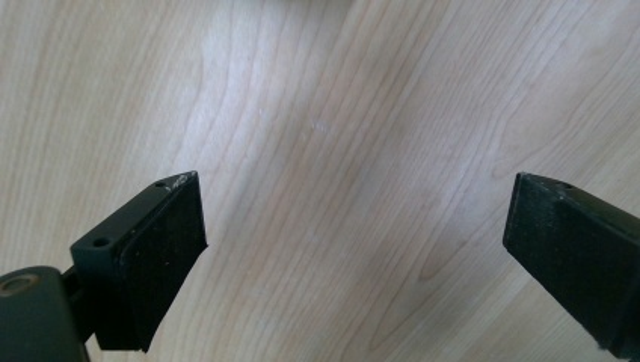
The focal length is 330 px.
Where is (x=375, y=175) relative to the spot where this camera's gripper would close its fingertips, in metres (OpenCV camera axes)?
(0.014, -0.004, 0.029)

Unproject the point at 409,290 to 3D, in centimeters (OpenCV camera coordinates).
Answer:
(4.4, 5.4, 16.1)

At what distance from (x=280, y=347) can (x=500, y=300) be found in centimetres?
11.6

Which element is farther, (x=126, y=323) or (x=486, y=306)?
(x=486, y=306)

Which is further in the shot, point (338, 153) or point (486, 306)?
point (486, 306)

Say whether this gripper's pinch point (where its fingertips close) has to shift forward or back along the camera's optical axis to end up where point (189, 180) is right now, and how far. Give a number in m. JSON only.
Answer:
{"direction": "back", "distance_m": 0.023}

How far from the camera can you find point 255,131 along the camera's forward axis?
0.135m

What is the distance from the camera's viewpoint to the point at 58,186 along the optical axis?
146 mm

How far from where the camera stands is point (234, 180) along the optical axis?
0.469 ft

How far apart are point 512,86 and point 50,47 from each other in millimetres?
179

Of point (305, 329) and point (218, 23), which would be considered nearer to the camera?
point (218, 23)

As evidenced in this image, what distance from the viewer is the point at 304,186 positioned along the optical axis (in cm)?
14.3

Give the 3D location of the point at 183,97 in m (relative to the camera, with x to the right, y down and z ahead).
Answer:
(-0.055, -0.034, 0.130)

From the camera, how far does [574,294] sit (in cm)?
7.4

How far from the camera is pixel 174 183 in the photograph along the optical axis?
0.086 metres

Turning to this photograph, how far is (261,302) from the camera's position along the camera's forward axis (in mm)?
165

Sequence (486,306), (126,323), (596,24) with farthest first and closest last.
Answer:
(486,306) > (596,24) > (126,323)

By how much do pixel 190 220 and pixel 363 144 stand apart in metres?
0.075

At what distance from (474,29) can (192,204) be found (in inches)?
4.53

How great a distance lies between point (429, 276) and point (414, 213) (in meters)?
0.035

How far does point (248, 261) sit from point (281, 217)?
29 millimetres

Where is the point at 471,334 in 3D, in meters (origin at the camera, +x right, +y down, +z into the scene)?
(0.079, 0.080, 0.170)

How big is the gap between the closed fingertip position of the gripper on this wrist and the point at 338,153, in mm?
29

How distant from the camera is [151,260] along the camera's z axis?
0.070 metres

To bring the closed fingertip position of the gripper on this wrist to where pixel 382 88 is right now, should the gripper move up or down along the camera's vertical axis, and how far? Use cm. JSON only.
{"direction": "up", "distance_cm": 3.8}

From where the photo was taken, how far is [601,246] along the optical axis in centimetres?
6.6

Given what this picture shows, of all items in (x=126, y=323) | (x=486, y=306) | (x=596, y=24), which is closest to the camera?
(x=126, y=323)
